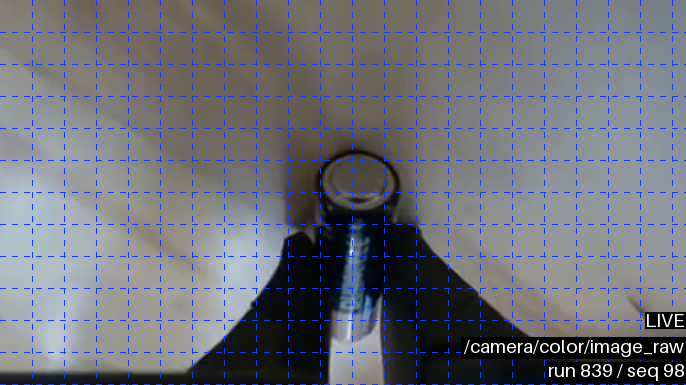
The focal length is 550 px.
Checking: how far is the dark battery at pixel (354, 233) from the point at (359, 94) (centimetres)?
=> 2.4 centimetres.
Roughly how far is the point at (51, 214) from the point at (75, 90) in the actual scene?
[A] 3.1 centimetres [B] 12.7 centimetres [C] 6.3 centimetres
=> A
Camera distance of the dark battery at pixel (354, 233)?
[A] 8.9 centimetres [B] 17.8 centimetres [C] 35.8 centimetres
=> A
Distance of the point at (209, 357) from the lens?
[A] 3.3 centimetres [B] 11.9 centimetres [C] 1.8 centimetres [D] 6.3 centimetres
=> D
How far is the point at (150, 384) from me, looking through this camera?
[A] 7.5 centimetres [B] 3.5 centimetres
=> B
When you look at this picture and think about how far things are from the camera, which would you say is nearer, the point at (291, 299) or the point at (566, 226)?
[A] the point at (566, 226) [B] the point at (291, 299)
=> B
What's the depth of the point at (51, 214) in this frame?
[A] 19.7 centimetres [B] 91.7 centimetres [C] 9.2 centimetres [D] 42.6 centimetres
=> C
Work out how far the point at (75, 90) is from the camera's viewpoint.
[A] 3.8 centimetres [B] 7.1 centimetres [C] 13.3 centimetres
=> B
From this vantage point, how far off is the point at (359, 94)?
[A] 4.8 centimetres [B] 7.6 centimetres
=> B
